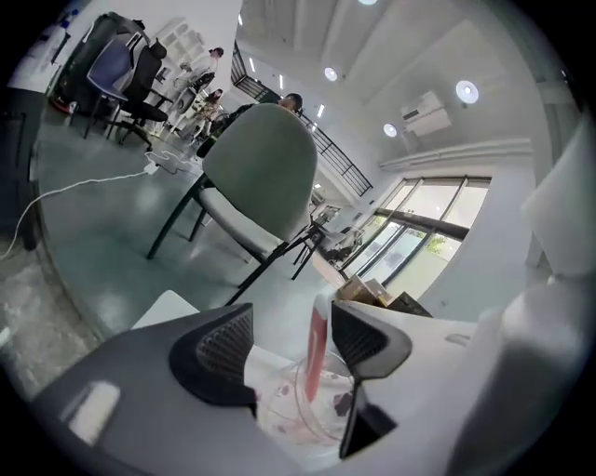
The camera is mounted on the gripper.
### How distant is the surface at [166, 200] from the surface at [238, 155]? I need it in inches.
43.7 inches.

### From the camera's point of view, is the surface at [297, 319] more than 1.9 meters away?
No.

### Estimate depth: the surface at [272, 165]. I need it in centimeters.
32.2 centimeters.

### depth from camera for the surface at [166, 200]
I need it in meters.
0.913 meters.

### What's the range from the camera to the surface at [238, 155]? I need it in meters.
0.321 meters.

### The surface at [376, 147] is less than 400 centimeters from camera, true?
No.

